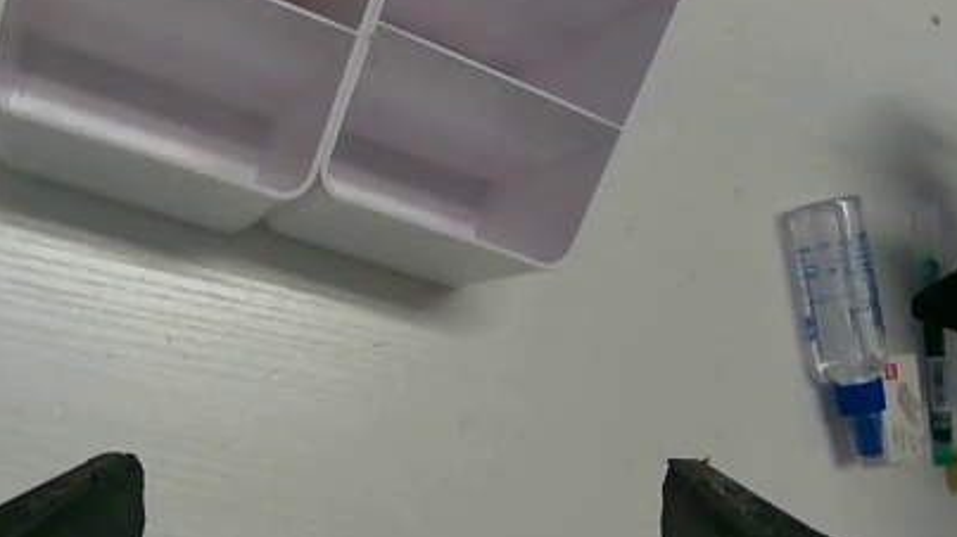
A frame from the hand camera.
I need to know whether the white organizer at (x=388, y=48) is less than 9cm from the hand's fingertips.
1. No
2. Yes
1.
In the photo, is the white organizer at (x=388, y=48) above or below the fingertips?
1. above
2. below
1.
